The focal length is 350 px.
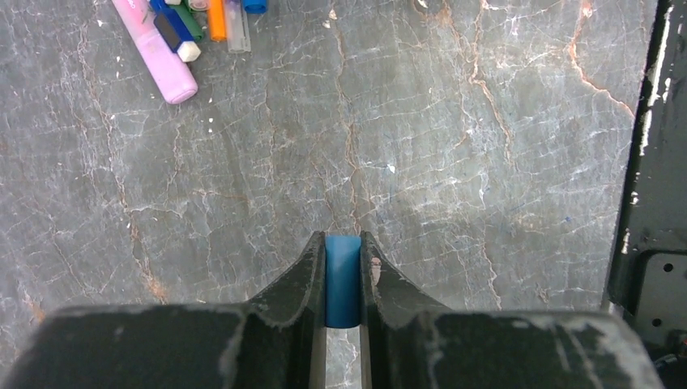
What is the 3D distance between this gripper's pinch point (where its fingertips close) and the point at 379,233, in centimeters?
10.6

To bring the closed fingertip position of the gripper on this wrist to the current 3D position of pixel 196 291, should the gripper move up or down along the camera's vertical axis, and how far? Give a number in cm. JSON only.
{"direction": "down", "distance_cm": 5.4}

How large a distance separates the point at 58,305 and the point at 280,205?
7.73 inches

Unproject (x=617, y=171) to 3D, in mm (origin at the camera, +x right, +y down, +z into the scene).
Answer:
(185, -17, 238)

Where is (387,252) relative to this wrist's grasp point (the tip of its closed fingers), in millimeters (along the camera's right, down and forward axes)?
(30, 23, 105)

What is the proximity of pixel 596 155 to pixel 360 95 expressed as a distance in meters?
0.167

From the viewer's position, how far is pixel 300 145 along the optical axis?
246 millimetres

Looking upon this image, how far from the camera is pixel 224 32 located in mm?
231

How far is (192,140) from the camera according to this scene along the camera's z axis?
0.818 feet

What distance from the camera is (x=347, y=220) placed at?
252mm

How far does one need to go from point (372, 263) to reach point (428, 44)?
0.182 metres

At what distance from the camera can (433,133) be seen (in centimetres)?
24.1

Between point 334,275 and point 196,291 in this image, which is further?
point 196,291

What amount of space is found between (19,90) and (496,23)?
33.7cm

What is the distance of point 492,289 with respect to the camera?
25.4 centimetres

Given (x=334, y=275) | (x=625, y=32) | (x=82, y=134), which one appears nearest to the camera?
(x=334, y=275)

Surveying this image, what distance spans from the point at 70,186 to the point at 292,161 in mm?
169

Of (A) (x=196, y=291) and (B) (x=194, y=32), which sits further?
(A) (x=196, y=291)

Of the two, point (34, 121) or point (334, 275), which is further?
point (34, 121)

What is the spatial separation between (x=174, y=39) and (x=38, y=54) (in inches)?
4.45

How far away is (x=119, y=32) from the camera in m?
0.241

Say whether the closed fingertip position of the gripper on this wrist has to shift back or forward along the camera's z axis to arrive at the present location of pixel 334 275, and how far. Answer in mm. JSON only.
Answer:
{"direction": "back", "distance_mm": 32}

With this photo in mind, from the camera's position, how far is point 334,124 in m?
0.243

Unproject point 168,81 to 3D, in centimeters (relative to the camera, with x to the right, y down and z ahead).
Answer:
(-11.7, -7.4, 22.7)

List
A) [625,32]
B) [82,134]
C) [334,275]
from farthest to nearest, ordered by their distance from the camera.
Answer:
[82,134] → [625,32] → [334,275]

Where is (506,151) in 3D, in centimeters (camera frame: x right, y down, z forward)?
(10.9, -3.1, 24.0)

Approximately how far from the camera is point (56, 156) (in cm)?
25.5
